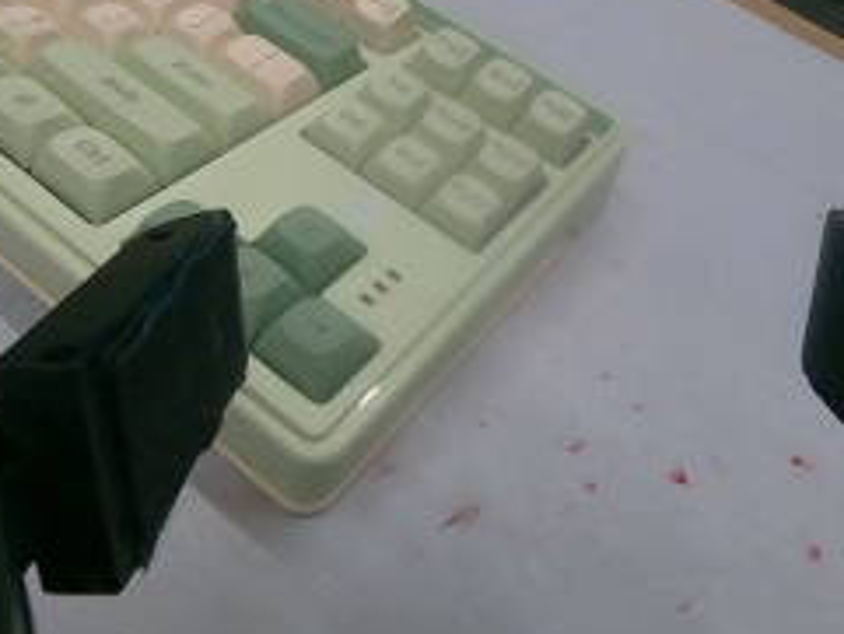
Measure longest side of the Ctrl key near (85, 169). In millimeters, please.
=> 22 mm
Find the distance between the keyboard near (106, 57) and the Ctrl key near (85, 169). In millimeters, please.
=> 49 mm
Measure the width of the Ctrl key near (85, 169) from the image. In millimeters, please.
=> 15 mm
